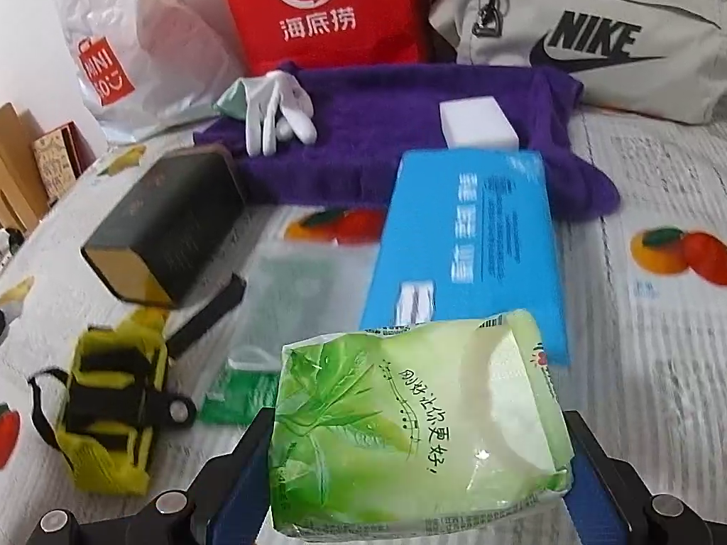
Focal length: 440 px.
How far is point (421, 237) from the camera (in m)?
0.208
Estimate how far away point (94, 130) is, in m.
0.681
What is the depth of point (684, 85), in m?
0.348
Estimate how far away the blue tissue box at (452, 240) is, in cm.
21.8
